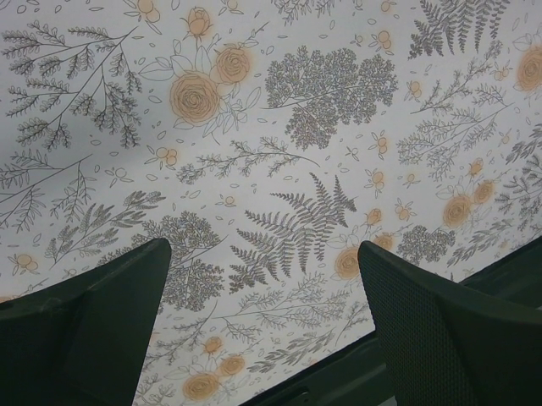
<question>Guess how far the surface at 252,300 is from the lens.</question>
<answer>34.8 centimeters.</answer>
<question>From this vantage point, how far off is the surface at 300,227?</question>
<answer>33.6 centimeters.</answer>
<question>Range to the surface at 274,386?</question>
<answer>40.1 centimeters.</answer>
<question>What's the camera depth reading for the surface at 139,332?</question>
<answer>11.6 centimeters.</answer>
<question>At what distance from the camera does the surface at 214,242 appear?</question>
<answer>31.3 centimeters.</answer>
<question>Depth estimate for the surface at 429,30, please.</question>
<answer>30.8 centimeters.</answer>
<question>please estimate depth for the surface at 58,249</question>
<answer>27.4 centimeters.</answer>
